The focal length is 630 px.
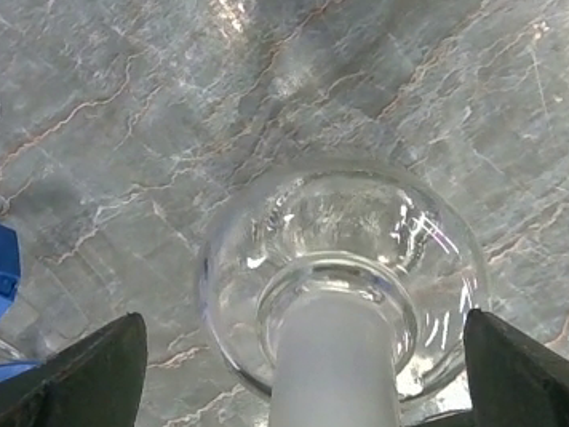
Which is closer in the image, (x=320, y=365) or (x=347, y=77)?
(x=320, y=365)

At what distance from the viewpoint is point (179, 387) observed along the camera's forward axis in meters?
0.245

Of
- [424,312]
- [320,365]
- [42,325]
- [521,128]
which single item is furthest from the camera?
[42,325]

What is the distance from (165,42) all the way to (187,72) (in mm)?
10

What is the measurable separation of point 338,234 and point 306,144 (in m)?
0.053

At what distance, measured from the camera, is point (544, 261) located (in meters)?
0.201

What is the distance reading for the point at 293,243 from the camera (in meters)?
0.151

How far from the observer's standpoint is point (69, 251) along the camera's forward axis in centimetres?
22.3

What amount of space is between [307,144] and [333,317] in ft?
0.239

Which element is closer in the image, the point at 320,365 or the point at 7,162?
the point at 320,365

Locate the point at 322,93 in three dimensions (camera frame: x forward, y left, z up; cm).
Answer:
(18.7, -1.1, 3.5)

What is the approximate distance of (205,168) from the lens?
203 mm

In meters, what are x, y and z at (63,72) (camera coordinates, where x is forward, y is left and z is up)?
(0.195, 0.067, 0.042)

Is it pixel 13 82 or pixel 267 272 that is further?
pixel 13 82

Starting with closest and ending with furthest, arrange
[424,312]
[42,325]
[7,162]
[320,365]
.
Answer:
[320,365] → [424,312] → [7,162] → [42,325]

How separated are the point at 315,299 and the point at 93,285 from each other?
11.5cm

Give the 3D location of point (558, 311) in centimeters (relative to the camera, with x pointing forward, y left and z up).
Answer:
(20.8, -9.4, -3.3)

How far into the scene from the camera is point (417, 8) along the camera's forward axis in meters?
0.174

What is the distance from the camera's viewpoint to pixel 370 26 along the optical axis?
17.7 centimetres

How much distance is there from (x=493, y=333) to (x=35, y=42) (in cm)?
15.4

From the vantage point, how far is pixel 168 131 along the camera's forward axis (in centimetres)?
19.9

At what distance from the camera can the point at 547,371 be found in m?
0.101
